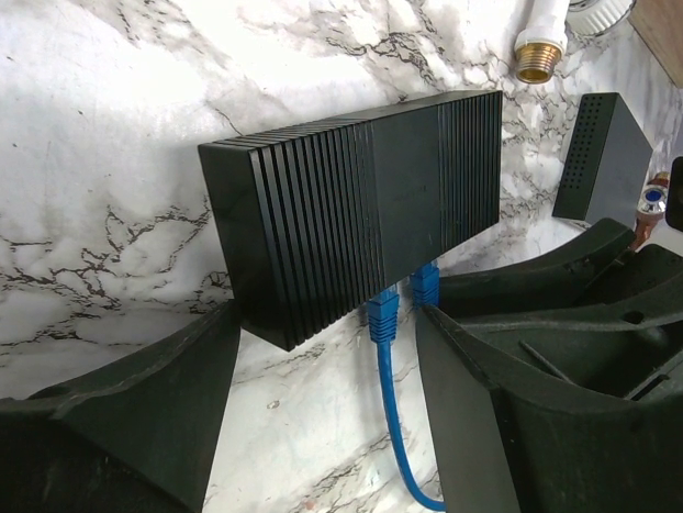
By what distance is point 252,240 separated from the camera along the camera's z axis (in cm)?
12.9

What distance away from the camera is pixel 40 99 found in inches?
4.05

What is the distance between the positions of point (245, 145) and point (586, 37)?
0.319 metres

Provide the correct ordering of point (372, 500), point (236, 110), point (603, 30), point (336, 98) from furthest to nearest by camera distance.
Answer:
point (603, 30)
point (372, 500)
point (336, 98)
point (236, 110)

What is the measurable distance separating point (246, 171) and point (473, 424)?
0.273ft

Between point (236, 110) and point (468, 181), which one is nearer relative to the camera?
point (236, 110)

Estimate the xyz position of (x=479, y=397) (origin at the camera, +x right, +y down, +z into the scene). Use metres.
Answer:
(0.026, 0.026, 0.080)

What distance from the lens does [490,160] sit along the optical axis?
0.662 ft

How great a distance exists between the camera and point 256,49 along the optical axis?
13.8cm

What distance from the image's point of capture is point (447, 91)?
0.214 m

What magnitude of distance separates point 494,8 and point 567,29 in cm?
10.2

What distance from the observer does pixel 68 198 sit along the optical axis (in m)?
0.111

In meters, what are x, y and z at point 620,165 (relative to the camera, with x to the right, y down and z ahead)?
(0.238, -0.078, 0.361)

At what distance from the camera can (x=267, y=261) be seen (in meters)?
0.127

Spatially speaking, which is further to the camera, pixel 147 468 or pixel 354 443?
pixel 354 443

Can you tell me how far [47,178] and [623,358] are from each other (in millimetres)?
227

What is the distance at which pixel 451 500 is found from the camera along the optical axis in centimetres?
10.2

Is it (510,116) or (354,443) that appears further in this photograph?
(510,116)

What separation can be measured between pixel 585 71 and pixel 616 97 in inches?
1.27

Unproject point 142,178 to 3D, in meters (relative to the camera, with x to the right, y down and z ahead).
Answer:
(-0.057, -0.022, 0.123)

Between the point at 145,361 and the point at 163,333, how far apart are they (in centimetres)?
4.7

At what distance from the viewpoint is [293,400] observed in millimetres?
184

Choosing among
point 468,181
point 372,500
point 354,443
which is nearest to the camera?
point 468,181
